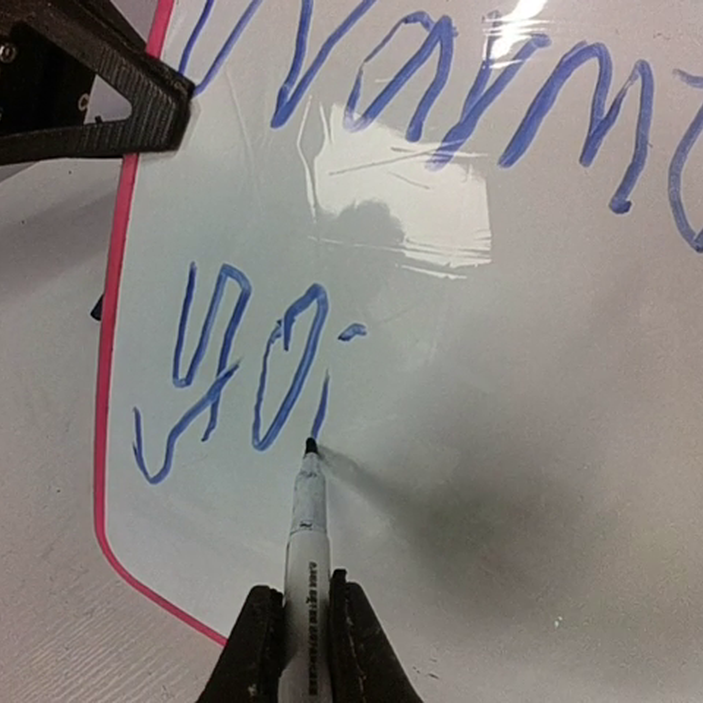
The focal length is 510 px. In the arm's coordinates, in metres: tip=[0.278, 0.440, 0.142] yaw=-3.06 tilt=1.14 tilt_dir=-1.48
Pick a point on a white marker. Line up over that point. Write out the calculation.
White marker: at (305, 677)
Going straight down, the gripper lands at: (313, 604)
Error right in the image ≈ -0.001 m
Error up in the image ≈ -0.016 m
Image right, in the arm's axes = (cos(yaw), sin(yaw)) = (cos(-3.06), sin(-3.06)) = (-0.997, -0.082)
Image up, in the arm's axes = (-sin(yaw), cos(yaw)) = (0.082, -0.997)
Move = error right × image right + error up × image up = -0.001 × (-0.997, -0.082) + (-0.016) × (0.082, -0.997) = (0.000, 0.016) m
Goal = tip + move = (0.278, 0.440) + (0.000, 0.016) = (0.278, 0.456) m
Distance to move = √(0.000² + 0.016²) = 0.016 m
Lined up to begin with (within 0.02 m)? 0.016 < 0.02, so yes
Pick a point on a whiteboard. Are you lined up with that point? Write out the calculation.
Whiteboard: at (462, 242)
Going straight down, the gripper lands at: (313, 604)
Error right in the image ≈ 0.036 m
Error up in the image ≈ 0.069 m
Image right, in the arm's axes = (cos(yaw), sin(yaw)) = (cos(-3.06), sin(-3.06)) = (-0.997, -0.082)
Image up, in the arm's axes = (-sin(yaw), cos(yaw)) = (0.082, -0.997)
Move = error right × image right + error up × image up = 0.036 × (-0.997, -0.082) + 0.069 × (0.082, -0.997) = (-0.030, -0.072) m
Goal = tip + move = (0.278, 0.440) + (-0.030, -0.072) = (0.248, 0.368) m
Distance to move = √((-0.030)² + (-0.072)²) = 0.078 m
Lined up (within 0.02 m)? 0.078 ≥ 0.02, so no
